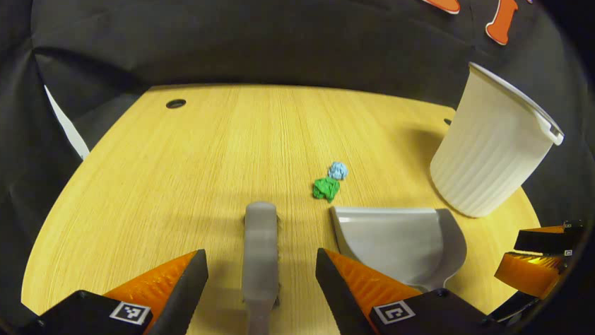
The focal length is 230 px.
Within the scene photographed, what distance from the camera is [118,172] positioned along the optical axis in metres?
0.233

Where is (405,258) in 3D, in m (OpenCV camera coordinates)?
(0.125, 0.115, 0.213)

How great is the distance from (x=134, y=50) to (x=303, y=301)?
1.966 ft

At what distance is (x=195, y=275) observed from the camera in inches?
4.34

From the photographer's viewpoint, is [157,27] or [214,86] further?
[214,86]

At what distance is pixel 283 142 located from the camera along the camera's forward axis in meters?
0.343

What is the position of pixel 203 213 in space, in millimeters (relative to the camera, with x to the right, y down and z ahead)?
(-101, 59, 224)

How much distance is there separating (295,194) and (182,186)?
0.453 ft

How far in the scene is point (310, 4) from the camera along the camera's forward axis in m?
0.342

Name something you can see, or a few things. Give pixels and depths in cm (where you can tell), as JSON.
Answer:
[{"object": "grey plastic dustpan", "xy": [399, 242], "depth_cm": 22.9}, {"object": "slim grey plastic hand broom", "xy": [259, 271]}, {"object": "pale wood-grain worktop", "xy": [205, 150], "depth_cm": 29.8}]

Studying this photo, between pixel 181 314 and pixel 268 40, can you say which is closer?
pixel 181 314

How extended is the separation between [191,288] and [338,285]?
81 mm

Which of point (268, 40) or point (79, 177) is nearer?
point (79, 177)

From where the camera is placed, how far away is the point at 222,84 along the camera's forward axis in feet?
1.599

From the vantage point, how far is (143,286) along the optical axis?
0.257ft

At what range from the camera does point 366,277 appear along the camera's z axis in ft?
0.353

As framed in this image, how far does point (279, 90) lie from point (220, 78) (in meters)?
0.147

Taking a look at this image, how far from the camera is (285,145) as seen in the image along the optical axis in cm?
33.8
